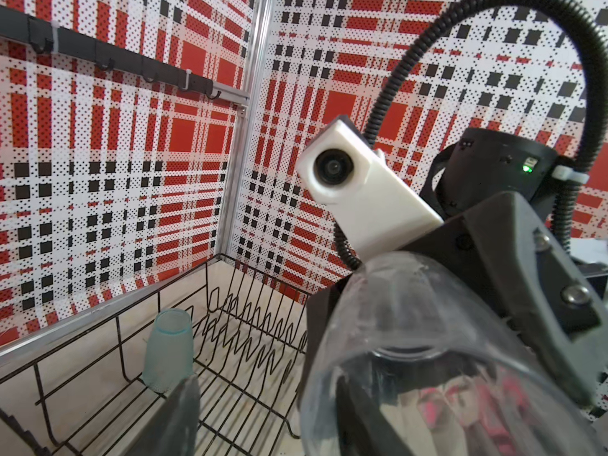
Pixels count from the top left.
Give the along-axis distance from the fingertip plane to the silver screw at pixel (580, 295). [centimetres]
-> 2.1 centimetres
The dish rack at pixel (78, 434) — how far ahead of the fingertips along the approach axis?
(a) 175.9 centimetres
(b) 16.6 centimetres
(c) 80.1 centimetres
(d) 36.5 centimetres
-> (b)
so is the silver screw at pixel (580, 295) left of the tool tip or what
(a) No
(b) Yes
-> (a)
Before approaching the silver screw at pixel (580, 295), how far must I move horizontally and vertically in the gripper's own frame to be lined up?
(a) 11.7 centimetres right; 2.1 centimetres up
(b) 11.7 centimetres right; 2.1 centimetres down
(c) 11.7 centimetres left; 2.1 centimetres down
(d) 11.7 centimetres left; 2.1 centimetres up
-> (a)
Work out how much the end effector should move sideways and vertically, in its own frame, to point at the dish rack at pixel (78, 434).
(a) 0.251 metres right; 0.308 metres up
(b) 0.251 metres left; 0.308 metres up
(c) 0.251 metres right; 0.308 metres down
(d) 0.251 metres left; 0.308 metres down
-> (d)
